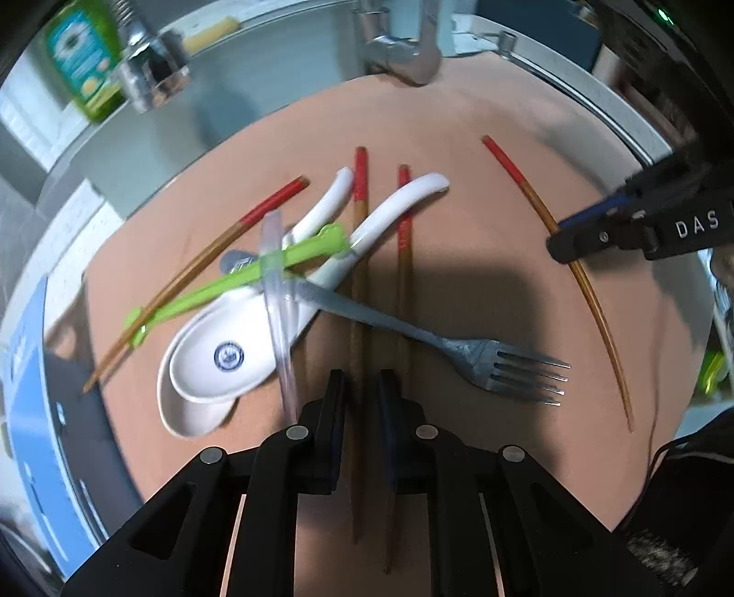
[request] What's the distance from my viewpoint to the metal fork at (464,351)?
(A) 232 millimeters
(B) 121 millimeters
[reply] B
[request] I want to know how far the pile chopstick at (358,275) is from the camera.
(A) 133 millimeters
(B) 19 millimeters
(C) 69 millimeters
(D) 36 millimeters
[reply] A
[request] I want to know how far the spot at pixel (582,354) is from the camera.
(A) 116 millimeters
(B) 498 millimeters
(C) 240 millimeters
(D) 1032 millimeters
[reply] A
